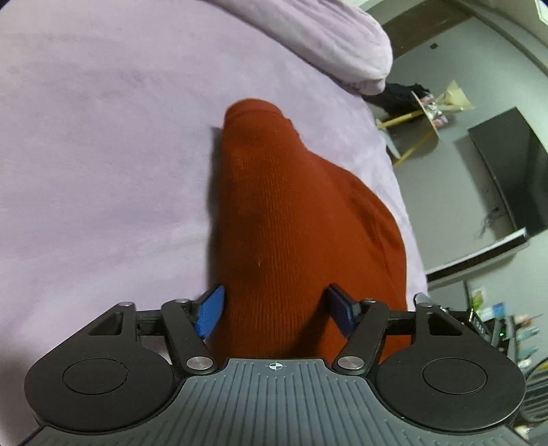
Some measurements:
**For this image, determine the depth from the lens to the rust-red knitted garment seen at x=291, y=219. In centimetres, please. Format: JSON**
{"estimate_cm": 15.1}

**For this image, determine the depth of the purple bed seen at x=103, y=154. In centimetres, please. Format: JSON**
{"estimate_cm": 14.4}

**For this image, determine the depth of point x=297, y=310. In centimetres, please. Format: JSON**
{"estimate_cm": 12.8}

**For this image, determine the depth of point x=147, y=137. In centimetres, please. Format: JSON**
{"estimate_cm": 17.4}

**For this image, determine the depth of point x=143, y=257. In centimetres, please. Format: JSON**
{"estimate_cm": 14.0}

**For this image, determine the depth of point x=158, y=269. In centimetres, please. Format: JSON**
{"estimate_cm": 14.3}

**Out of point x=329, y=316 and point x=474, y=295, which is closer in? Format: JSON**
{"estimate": "point x=329, y=316"}

